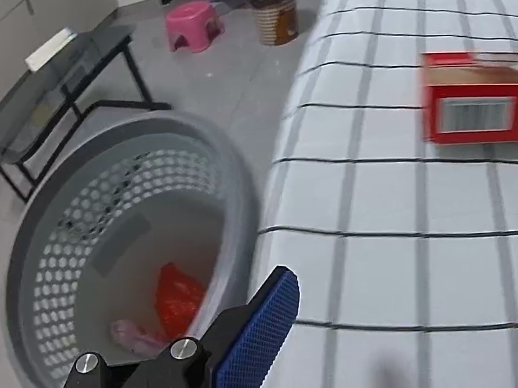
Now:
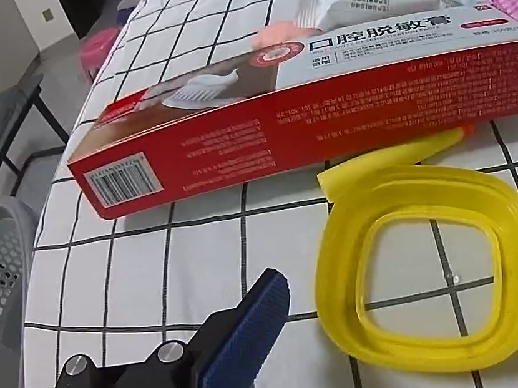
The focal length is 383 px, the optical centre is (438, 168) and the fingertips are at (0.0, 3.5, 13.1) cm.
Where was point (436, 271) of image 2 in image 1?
out of view
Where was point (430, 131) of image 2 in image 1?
out of view
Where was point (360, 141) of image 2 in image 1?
out of view
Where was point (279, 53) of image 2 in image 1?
out of view
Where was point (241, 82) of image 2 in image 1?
out of view
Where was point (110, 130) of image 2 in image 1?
[467, 73]
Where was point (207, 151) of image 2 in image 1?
out of view
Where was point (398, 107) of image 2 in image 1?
out of view
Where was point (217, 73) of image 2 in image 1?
out of view
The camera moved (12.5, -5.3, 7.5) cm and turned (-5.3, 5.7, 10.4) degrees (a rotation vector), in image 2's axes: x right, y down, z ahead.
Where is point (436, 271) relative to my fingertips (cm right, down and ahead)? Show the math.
In image 1: out of view, so can't triangulate
Depth by eye ≈ 13.5 cm
Right of the camera = (x − centre x) × depth / focal length = (436 − 438) × 13.5 / 383 = -0.1 cm
Down from the camera = (y − centre y) × depth / focal length = (271 − 168) × 13.5 / 383 = 3.6 cm
Offset = (right, down, depth) − fingertips = (-0.1, 3.6, 13.5) − (0.0, 3.5, 13.1) = (-0.1, 0.1, 0.4) cm
If I closed now, would that point be between the fingertips? yes
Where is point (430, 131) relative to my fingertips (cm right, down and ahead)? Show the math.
In image 1: out of view, so can't triangulate
Depth by eye ≈ 15.4 cm
Right of the camera = (x − centre x) × depth / focal length = (430 − 438) × 15.4 / 383 = -0.3 cm
Down from the camera = (y − centre y) × depth / focal length = (131 − 168) × 15.4 / 383 = -1.5 cm
Offset = (right, down, depth) − fingertips = (-0.3, -1.5, 15.4) − (0.0, 3.5, 13.1) = (-0.3, -5.0, 2.3) cm
If I closed now, would that point be between the fingertips? no
